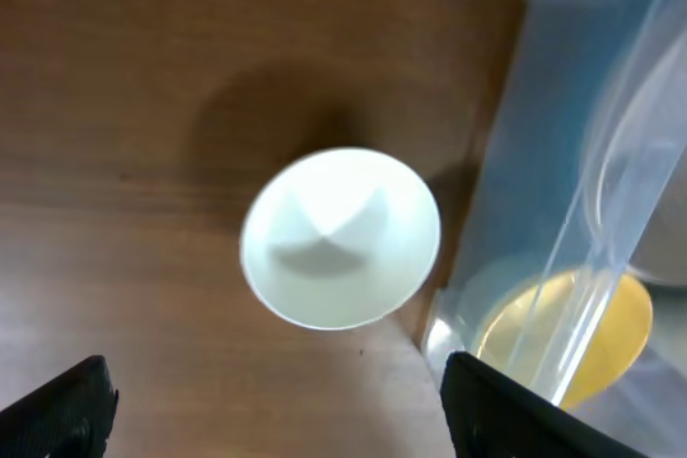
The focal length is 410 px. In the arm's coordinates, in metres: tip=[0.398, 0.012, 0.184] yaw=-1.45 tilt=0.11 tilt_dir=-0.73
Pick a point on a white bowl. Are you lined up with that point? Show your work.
White bowl: at (341, 227)
Spot straight below the gripper: (257, 171)
Offset right in the picture ~ 0.060 m
Offset up in the picture ~ -0.040 m
Picture right, in the arm's axes = (cos(yaw), sin(yaw)) = (cos(-1.45), sin(-1.45)) = (0.121, -0.993)
Picture up, in the arm's axes = (-sin(yaw), cos(yaw)) = (0.993, 0.121)
Move = offset right * picture right + offset up * picture up = 0.060 * (0.121, -0.993) + (-0.040) * (0.993, 0.121) = (-0.032, -0.064) m
New position = tip + move = (0.398, 0.012) + (-0.032, -0.064) = (0.366, -0.052) m
Distance to move = sqrt((-0.032)**2 + (-0.064)**2) = 0.072 m
Lined up (within 0.02 m)? 0.072 >= 0.02, so no
